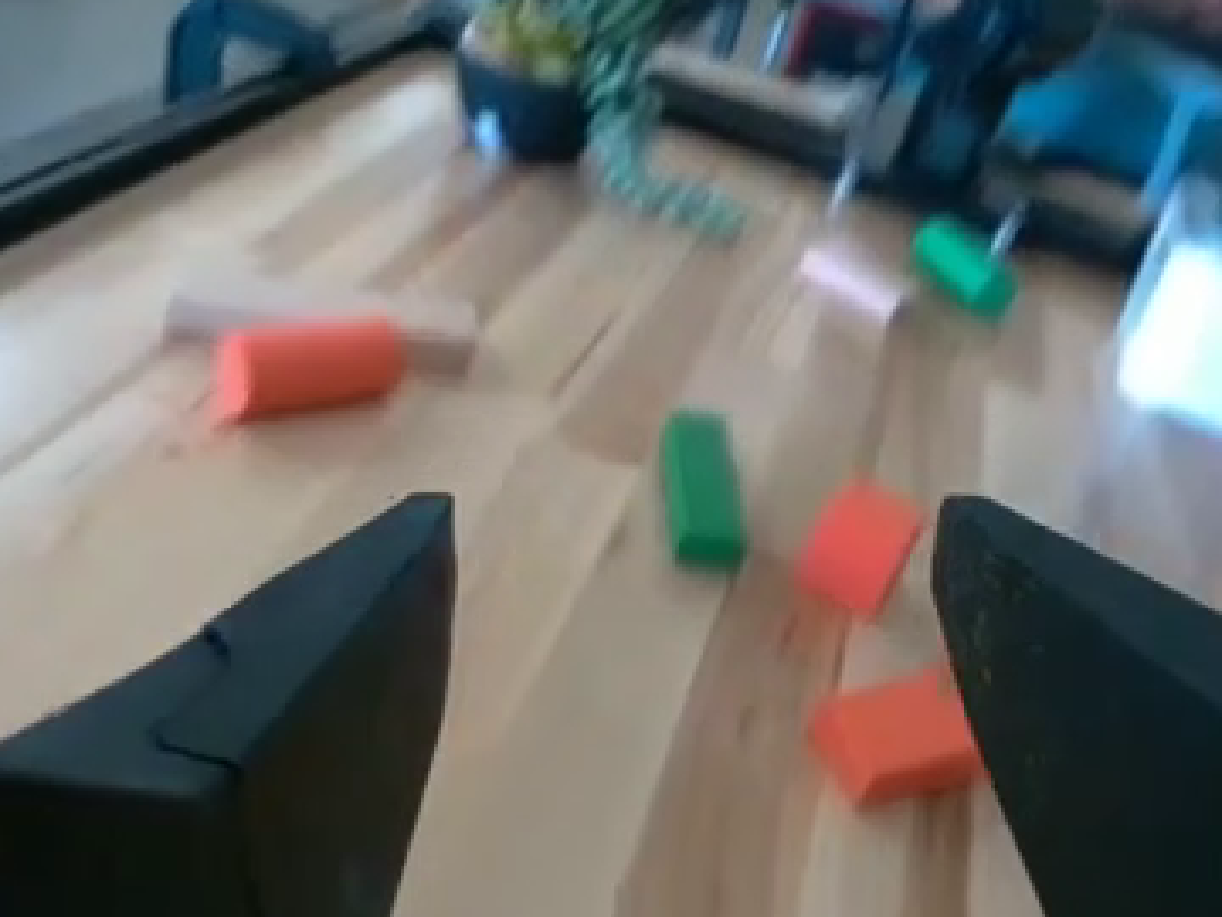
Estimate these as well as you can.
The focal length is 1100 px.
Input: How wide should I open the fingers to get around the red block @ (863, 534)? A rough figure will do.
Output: About 3 cm.
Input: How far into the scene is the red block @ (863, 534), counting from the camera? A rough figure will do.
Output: The red block @ (863, 534) sits about 38 cm away.
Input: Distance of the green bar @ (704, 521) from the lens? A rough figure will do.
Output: I'd say 39 cm.
